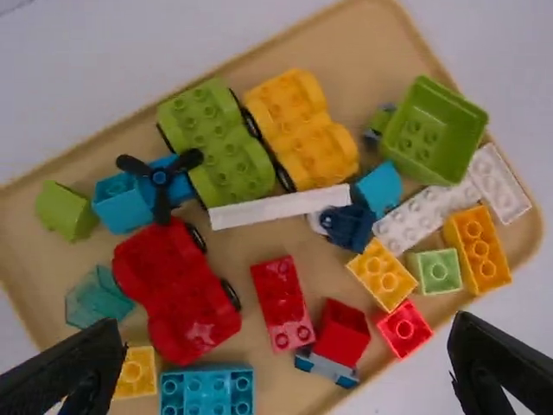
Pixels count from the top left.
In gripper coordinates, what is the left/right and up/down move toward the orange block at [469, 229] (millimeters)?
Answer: 146 mm right and 58 mm down
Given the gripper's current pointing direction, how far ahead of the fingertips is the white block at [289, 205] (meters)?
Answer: 0.137 m
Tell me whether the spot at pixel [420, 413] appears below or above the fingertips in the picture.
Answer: Below
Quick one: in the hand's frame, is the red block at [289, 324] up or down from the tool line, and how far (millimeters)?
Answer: 105 mm down
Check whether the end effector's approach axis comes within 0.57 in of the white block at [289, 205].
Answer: Nope
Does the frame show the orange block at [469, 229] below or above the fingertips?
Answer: Above
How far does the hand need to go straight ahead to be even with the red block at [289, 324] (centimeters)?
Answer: 10.9 cm
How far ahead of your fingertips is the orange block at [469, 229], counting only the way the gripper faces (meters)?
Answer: 0.162 m
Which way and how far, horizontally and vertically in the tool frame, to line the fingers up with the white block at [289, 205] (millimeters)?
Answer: 3 mm right and 25 mm down
